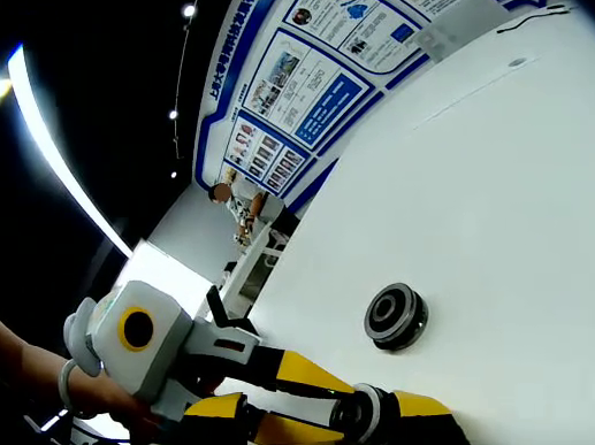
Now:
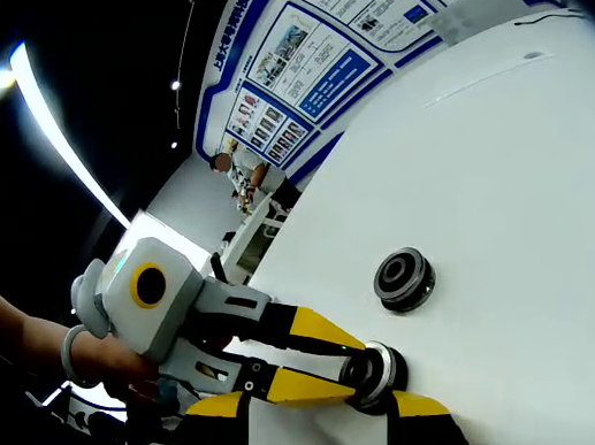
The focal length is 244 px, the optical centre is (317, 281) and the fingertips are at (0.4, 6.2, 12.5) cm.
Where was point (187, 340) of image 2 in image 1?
[177, 382]
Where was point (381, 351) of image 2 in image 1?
[370, 394]
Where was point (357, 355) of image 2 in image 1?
[346, 399]
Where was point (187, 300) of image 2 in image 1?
[176, 342]
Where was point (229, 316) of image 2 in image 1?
[218, 359]
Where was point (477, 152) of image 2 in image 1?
[467, 172]
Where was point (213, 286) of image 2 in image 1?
[202, 328]
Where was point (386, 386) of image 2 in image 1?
[376, 429]
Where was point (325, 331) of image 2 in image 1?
[312, 376]
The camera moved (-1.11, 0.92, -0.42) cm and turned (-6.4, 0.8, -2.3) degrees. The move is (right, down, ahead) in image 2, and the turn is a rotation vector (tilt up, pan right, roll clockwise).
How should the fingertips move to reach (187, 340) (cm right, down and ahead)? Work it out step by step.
Match in image 1: (177, 382)
Lens distortion: too large to triangulate
Depth by eye ≈ 14.5 cm
Right of the camera ≈ -8.9 cm
Down from the camera ≈ 4.1 cm
From the fingertips = (right, down, depth) - fingertips = (-8.9, 4.1, 14.5) - (0.4, 6.2, 12.5) = (-9.3, -2.1, 2.0) cm
Would the fingertips close on that exact spot? no
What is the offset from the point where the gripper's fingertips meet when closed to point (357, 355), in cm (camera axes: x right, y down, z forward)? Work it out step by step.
Match in image 1: (346, 399)
Lens distortion: small
Without the rotation = (346, 399) rotated by (6.4, -0.8, 2.3) degrees = (337, 368)
Shift in x = 337 - 357 = -20 px
Pixels from centre = 337 - 317 = 20 px
Depth = (focal length · move right - pixels from centre · move ahead) / shift = (244 · (-1.11) - 20 · (-0.42)) / (-20) = (-270.84 - (-8.4)) / (-20) = -262.44 / (-20) = 13.1 cm
Right of the camera ≈ 2.2 cm
Down from the camera ≈ 4.2 cm
From the fingertips = (right, down, depth) - fingertips = (2.2, 4.2, 13.1) - (0.4, 6.2, 12.5) = (1.8, -2.0, 0.6) cm
Would the fingertips close on that exact spot? no
